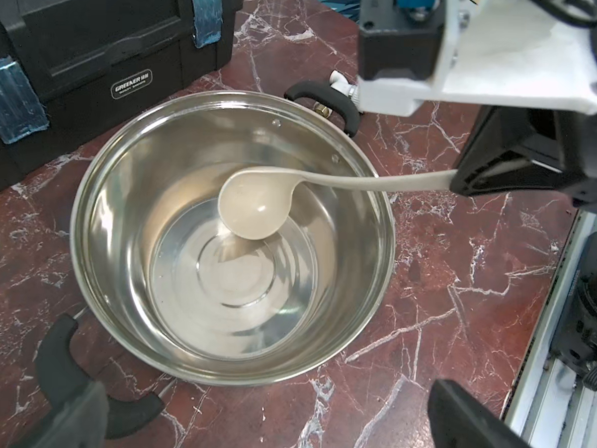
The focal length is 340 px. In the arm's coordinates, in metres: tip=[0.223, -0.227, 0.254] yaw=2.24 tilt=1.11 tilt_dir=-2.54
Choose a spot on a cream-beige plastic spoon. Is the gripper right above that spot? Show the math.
Cream-beige plastic spoon: at (249, 208)
Spot straight below the gripper: (230, 443)
Error right in the image ≈ 0.006 m
Error up in the image ≈ 0.198 m
Image right, in the arm's axes = (cos(yaw), sin(yaw)) = (cos(2.24), sin(2.24)) = (-0.620, 0.784)
Image up, in the arm's axes = (-sin(yaw), cos(yaw)) = (-0.784, -0.620)
Move = error right * image right + error up * image up = 0.006 * (-0.620, 0.784) + 0.198 * (-0.784, -0.620) = (-0.159, -0.118) m
New position = tip + move = (0.223, -0.227) + (-0.159, -0.118) = (0.064, -0.345) m
Length of the move = sqrt((-0.159)^2 + (-0.118)^2) = 0.198 m
Lined up (within 0.02 m)? 0.198 >= 0.02, so no
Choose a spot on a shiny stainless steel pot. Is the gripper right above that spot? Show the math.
Shiny stainless steel pot: at (108, 237)
Spot straight below the gripper: (230, 443)
Error right in the image ≈ -0.117 m
Error up in the image ≈ 0.134 m
Image right, in the arm's axes = (cos(yaw), sin(yaw)) = (cos(2.24), sin(2.24)) = (-0.620, 0.784)
Image up, in the arm's axes = (-sin(yaw), cos(yaw)) = (-0.784, -0.620)
Move = error right * image right + error up * image up = -0.117 * (-0.620, 0.784) + 0.134 * (-0.784, -0.620) = (-0.033, -0.175) m
New position = tip + move = (0.223, -0.227) + (-0.033, -0.175) = (0.190, -0.402) m
Length of the move = sqrt((-0.033)^2 + (-0.175)^2) = 0.178 m
Lined up (within 0.02 m)? 0.178 >= 0.02, so no
